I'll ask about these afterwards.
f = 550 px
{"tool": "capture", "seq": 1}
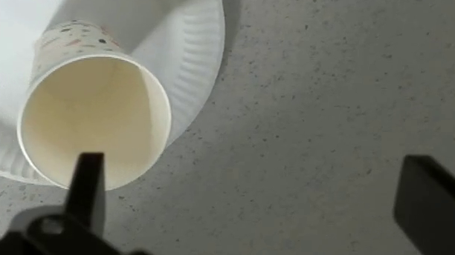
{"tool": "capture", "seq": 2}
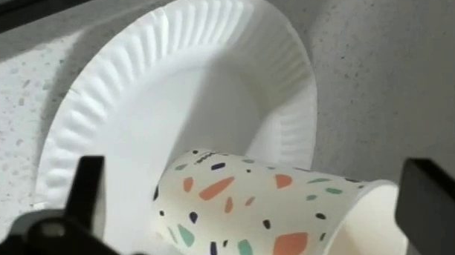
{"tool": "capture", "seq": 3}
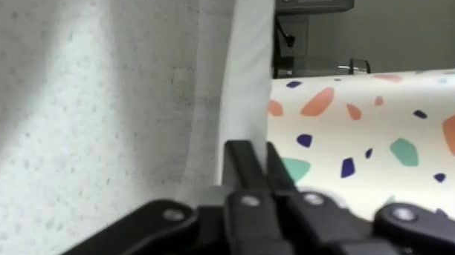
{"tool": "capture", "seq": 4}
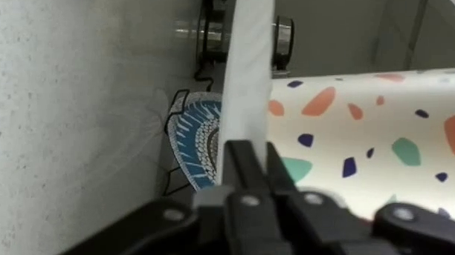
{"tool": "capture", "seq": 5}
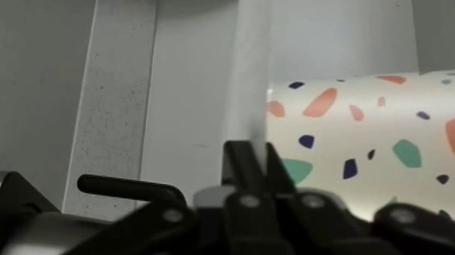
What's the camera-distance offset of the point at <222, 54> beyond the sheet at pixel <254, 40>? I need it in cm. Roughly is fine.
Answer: 67 centimetres
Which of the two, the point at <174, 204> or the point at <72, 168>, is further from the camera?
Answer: the point at <72, 168>
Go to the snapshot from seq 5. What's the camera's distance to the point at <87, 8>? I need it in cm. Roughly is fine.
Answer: 83 centimetres
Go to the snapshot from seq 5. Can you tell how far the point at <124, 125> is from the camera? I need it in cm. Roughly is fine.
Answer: 79 centimetres
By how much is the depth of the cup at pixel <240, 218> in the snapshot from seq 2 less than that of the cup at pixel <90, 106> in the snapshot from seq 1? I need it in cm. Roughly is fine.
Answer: 12 centimetres
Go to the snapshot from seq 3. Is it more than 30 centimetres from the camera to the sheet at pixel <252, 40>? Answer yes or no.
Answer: no
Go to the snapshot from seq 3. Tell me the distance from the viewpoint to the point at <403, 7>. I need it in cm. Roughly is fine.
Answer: 149 centimetres
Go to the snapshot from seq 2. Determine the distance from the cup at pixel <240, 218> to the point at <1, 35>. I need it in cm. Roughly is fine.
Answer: 14 centimetres
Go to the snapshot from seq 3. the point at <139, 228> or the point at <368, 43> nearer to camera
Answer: the point at <139, 228>
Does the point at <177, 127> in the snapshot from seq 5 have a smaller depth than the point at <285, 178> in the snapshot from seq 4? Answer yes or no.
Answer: no
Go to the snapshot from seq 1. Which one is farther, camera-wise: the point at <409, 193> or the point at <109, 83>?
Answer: the point at <109, 83>
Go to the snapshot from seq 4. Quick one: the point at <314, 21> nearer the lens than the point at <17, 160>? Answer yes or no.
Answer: no
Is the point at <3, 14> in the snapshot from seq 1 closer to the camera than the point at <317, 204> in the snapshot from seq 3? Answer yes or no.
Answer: no
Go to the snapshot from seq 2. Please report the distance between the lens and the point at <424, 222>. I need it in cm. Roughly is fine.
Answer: 15 centimetres
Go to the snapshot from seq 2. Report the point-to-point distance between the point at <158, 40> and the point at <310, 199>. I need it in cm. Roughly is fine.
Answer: 10 centimetres
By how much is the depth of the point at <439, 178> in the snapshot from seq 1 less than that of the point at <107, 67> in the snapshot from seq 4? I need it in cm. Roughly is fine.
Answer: 31 centimetres
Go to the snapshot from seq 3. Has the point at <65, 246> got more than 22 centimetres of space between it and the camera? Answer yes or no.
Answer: no
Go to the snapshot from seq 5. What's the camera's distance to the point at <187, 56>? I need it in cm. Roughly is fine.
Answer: 85 centimetres
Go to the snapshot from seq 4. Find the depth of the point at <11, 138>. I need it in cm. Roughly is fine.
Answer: 27 centimetres
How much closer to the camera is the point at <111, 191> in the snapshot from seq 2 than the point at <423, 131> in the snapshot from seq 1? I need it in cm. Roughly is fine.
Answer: 28 centimetres
